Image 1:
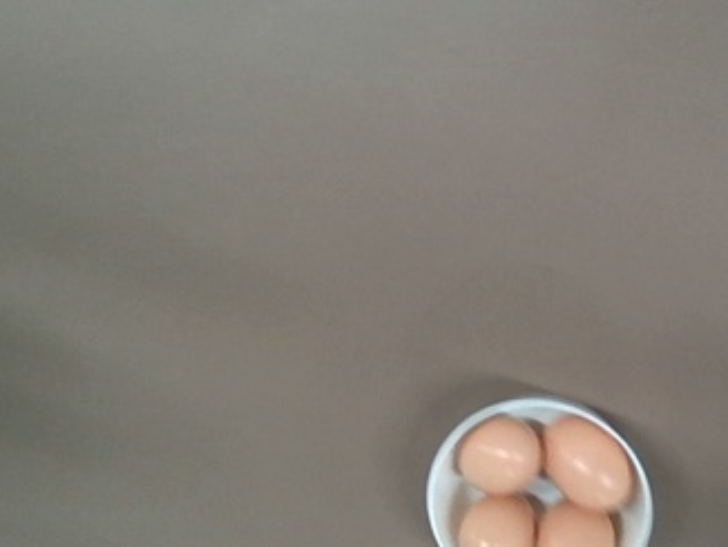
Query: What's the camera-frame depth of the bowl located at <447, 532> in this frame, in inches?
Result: Its depth is about 18.0 inches.
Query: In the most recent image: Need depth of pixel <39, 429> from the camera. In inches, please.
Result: 22.5 inches or so.
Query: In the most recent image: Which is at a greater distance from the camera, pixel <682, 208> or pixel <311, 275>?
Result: Pixel <311, 275>.
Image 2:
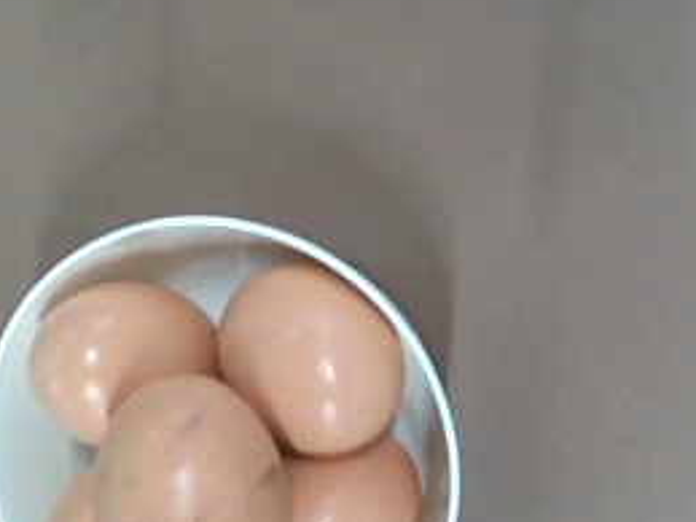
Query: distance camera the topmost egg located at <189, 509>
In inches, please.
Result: About 8.0 inches.
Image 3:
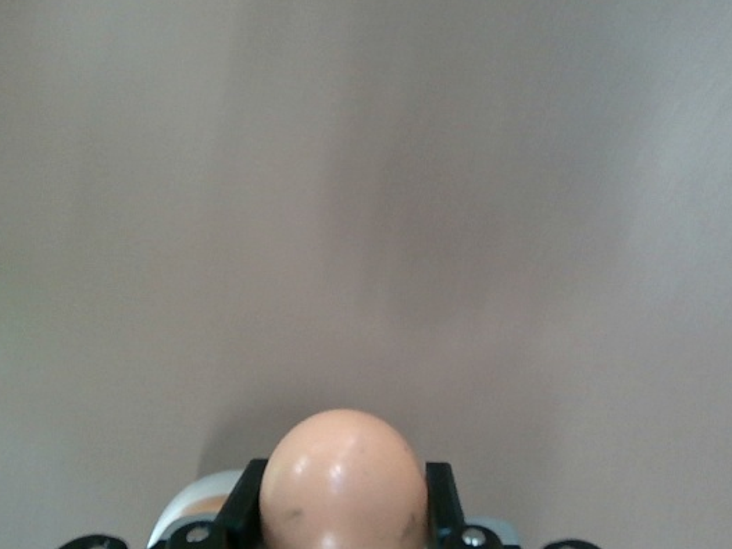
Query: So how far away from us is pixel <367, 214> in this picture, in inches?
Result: That's 10.6 inches.
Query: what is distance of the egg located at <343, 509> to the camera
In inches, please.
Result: It's about 4.8 inches away.
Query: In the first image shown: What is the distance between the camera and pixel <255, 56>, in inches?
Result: Pixel <255, 56> sits about 19.3 inches away.
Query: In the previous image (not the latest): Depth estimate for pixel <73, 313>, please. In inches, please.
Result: Pixel <73, 313> sits about 9.3 inches away.
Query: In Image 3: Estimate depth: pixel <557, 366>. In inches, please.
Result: Close to 9.0 inches.
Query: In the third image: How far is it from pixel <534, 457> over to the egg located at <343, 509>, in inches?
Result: That's roughly 5.3 inches.
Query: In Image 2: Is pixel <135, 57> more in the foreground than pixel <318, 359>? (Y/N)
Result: N
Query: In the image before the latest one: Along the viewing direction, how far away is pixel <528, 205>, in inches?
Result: Somewhere near 10.1 inches.
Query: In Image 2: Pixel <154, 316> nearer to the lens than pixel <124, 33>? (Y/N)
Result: Y
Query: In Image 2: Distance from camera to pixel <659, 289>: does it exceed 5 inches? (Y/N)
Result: Y
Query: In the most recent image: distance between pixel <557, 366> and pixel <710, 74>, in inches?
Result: Estimated: 5.4 inches.
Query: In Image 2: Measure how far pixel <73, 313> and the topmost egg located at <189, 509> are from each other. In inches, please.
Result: approx 2.3 inches
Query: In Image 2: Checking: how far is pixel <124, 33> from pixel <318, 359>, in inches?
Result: Just about 4.2 inches.
